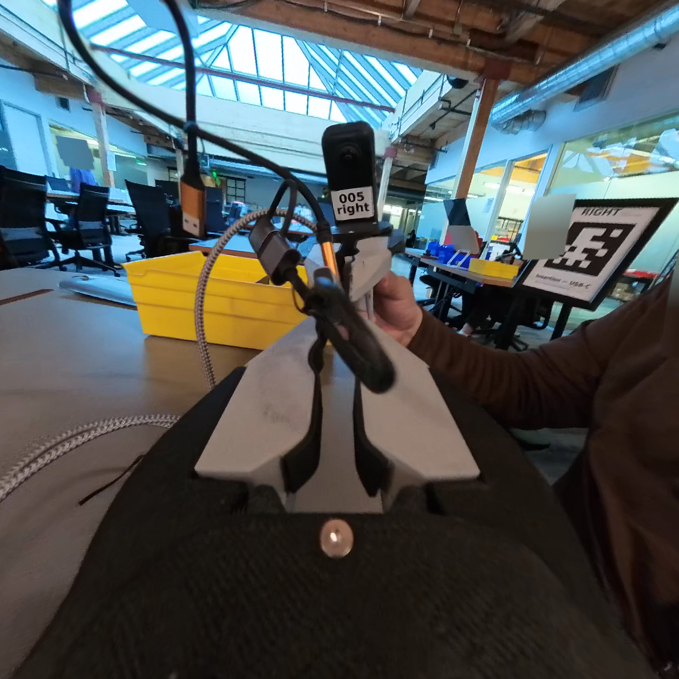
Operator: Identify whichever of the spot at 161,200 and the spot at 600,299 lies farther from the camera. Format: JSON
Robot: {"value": "spot at 161,200"}
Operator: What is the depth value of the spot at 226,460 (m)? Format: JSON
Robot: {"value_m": 0.066}
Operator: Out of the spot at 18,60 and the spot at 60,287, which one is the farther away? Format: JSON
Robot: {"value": "spot at 18,60"}
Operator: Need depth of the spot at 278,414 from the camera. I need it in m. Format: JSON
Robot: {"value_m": 0.078}
